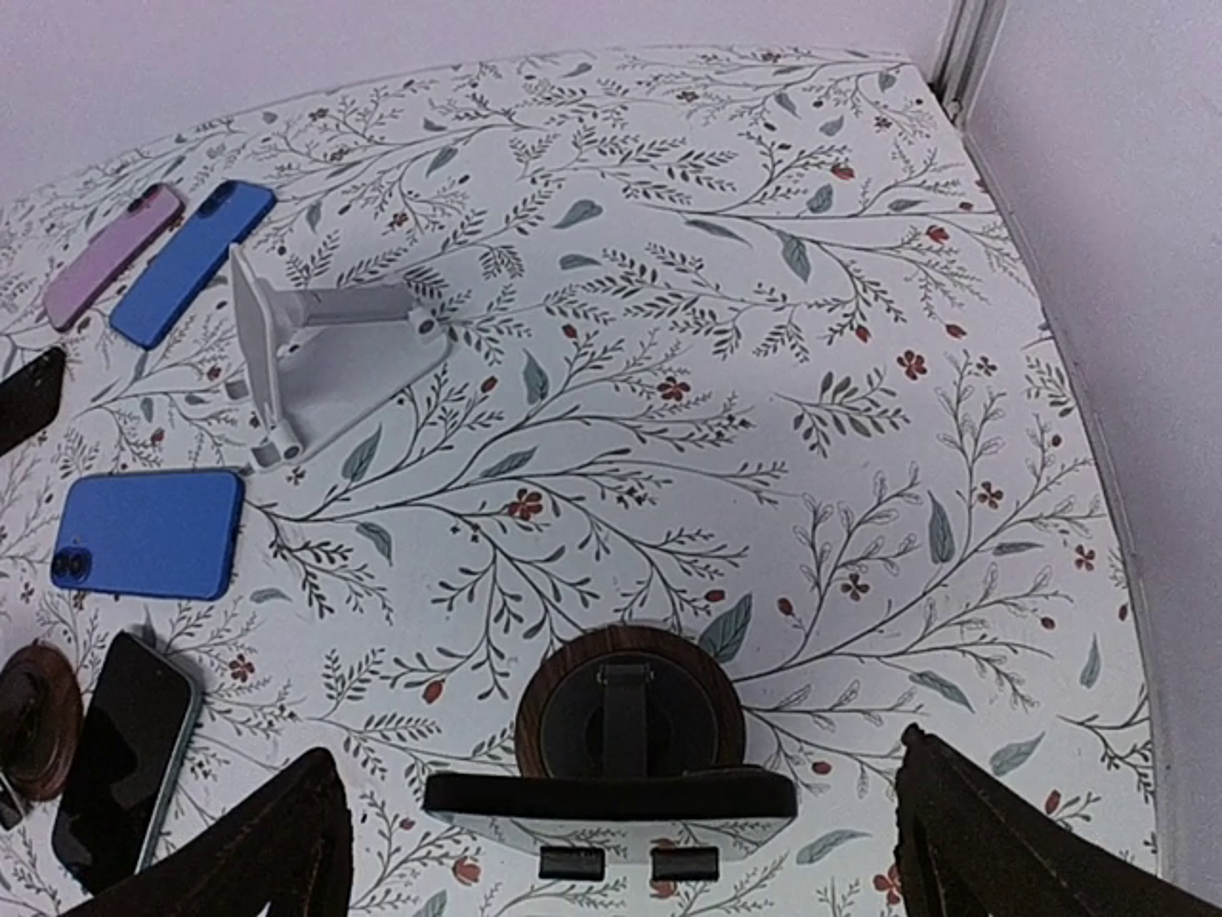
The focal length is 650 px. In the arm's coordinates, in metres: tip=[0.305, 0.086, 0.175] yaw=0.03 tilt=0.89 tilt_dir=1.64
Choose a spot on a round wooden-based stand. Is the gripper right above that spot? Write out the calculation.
Round wooden-based stand: pixel (631, 702)
Spot straight below the gripper: (625, 784)
Gap right in the picture: about -0.004 m
Gap up in the picture: about 0.024 m
Picture right, in the arm's axes = (cos(yaw), sin(yaw)) = (cos(0.03), sin(0.03)) = (1.000, 0.030)
Picture up, in the arm's axes = (-sin(yaw), cos(yaw)) = (-0.030, 1.000)
Move = gap right * picture right + gap up * picture up = -0.004 * (1.000, 0.030) + 0.024 * (-0.030, 1.000) = (-0.005, 0.024) m
Goal = tip + move = (0.305, 0.086) + (-0.005, 0.024) = (0.300, 0.110) m
Length of the move = sqrt((-0.005)^2 + 0.024^2) = 0.025 m
Lined up (within 0.02 m)? 0.025 >= 0.02, so no
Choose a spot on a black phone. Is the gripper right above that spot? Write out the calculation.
Black phone: pixel (142, 711)
Spot straight below the gripper: (625, 784)
Gap right in the picture: about -0.249 m
Gap up in the picture: about 0.003 m
Picture right, in the arm's axes = (cos(yaw), sin(yaw)) = (cos(0.03), sin(0.03)) = (1.000, 0.030)
Picture up, in the arm's axes = (-sin(yaw), cos(yaw)) = (-0.030, 1.000)
Move = gap right * picture right + gap up * picture up = -0.249 * (1.000, 0.030) + 0.003 * (-0.030, 1.000) = (-0.249, -0.004) m
Goal = tip + move = (0.305, 0.086) + (-0.249, -0.004) = (0.056, 0.082) m
Length of the move = sqrt((-0.249)^2 + (-0.004)^2) = 0.249 m
Lined up (within 0.02 m)? 0.249 >= 0.02, so no
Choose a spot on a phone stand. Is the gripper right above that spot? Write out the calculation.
Phone stand: pixel (329, 354)
Spot straight below the gripper: (625, 784)
Gap right in the picture: about -0.169 m
Gap up in the picture: about 0.207 m
Picture right, in the arm's axes = (cos(yaw), sin(yaw)) = (cos(0.03), sin(0.03)) = (1.000, 0.030)
Picture up, in the arm's axes = (-sin(yaw), cos(yaw)) = (-0.030, 1.000)
Move = gap right * picture right + gap up * picture up = -0.169 * (1.000, 0.030) + 0.207 * (-0.030, 1.000) = (-0.175, 0.202) m
Goal = tip + move = (0.305, 0.086) + (-0.175, 0.202) = (0.130, 0.288) m
Length of the move = sqrt((-0.175)^2 + 0.202^2) = 0.267 m
Lined up (within 0.02 m)? 0.267 >= 0.02, so no
